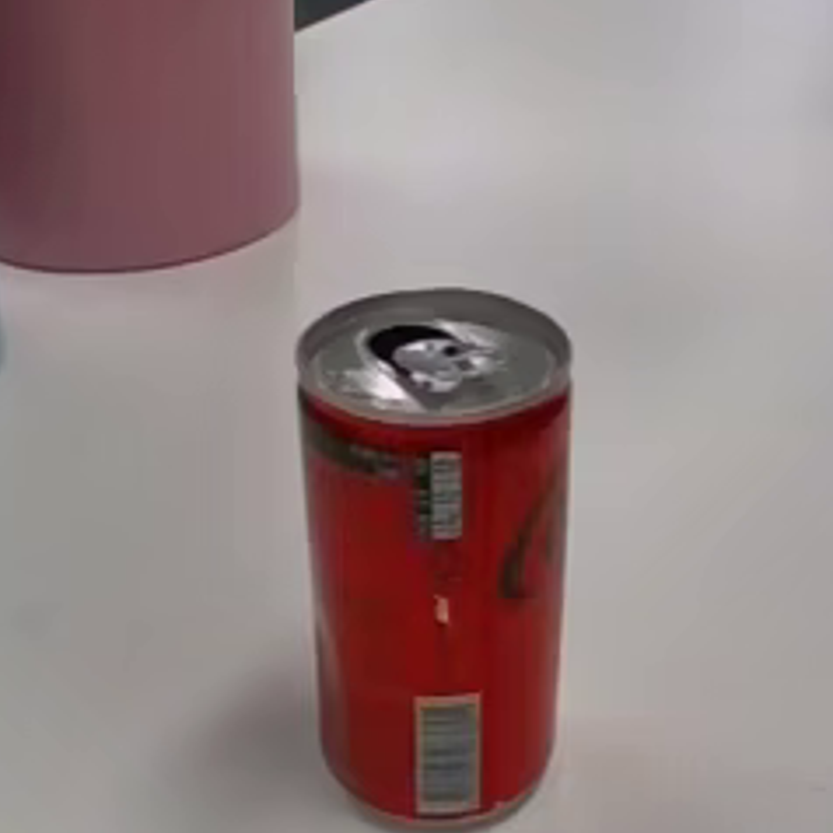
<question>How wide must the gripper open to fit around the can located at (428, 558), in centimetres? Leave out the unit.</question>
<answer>4.9</answer>
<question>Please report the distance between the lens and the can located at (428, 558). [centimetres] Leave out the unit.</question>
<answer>25.2</answer>
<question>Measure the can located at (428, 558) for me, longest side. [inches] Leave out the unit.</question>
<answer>4.4</answer>
